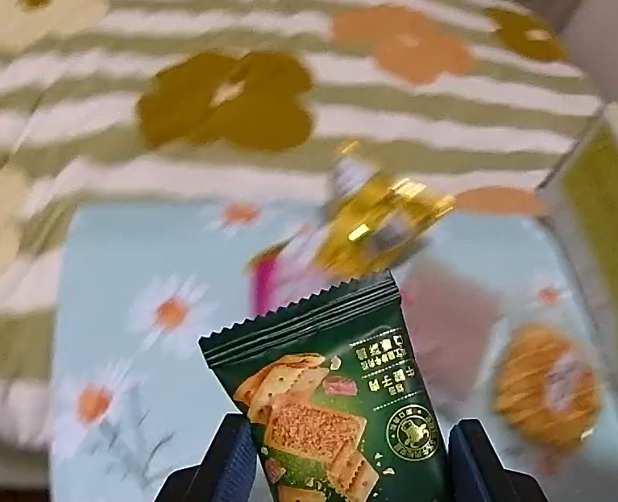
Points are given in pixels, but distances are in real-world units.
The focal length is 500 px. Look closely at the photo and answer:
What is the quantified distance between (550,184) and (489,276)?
13.5cm

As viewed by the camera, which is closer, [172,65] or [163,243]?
[163,243]

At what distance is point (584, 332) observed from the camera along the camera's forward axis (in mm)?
395

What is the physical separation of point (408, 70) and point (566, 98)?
414 millimetres

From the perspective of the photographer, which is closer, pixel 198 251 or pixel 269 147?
pixel 198 251

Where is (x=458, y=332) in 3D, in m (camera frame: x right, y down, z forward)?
(0.101, 0.054, 0.323)

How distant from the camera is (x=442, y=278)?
0.35 meters

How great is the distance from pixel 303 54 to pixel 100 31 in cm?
39.9

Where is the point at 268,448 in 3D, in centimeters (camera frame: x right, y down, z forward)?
(-1.1, 5.0, 12.1)

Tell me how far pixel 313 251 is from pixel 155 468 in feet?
0.57

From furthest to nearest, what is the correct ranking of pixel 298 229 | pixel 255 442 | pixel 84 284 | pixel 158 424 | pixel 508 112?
pixel 508 112 → pixel 298 229 → pixel 84 284 → pixel 158 424 → pixel 255 442

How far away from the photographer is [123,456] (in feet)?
0.88

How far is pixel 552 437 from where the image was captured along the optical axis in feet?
1.02

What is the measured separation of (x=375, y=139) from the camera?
2.616 ft

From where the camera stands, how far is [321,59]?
0.90 meters

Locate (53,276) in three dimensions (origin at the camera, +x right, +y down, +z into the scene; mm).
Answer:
(-293, 23, 515)

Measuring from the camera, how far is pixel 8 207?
57.0 centimetres

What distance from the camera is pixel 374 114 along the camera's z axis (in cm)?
83.6

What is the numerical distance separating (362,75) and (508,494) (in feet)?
2.97

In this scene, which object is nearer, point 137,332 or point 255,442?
point 255,442

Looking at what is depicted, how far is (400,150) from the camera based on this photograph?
79.4cm

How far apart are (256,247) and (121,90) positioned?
20.60 inches

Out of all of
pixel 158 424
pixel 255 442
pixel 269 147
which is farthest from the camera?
pixel 269 147
